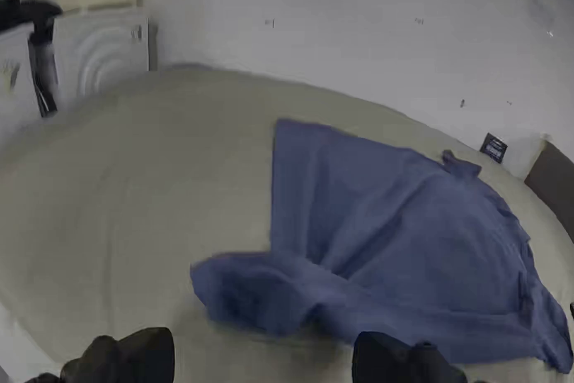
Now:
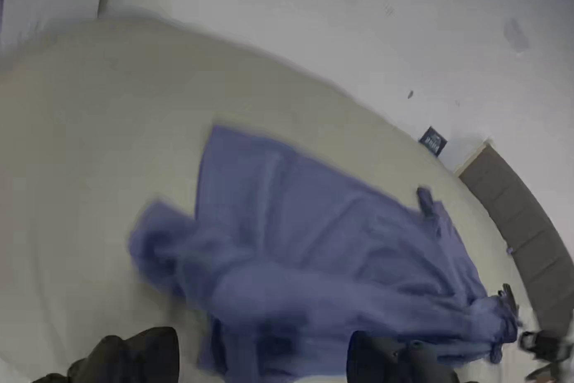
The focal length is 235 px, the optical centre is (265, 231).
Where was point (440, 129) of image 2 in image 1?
[498, 134]
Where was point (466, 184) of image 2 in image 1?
[531, 187]
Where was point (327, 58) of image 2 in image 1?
[376, 70]
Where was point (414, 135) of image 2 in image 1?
[474, 145]
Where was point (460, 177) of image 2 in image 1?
[525, 181]
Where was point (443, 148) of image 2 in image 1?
[504, 153]
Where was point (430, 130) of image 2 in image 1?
[489, 136]
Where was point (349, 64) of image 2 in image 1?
[400, 75]
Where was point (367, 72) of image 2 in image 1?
[418, 81]
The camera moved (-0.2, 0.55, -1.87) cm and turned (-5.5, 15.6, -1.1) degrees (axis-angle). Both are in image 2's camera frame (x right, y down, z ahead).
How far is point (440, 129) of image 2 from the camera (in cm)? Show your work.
Same point in image 1: (498, 134)
Lens distortion: too large to triangulate
Depth ~ 100.6 cm
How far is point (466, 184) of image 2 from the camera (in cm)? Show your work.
Same point in image 1: (531, 187)
Lens distortion: too large to triangulate
Depth ~ 103.0 cm
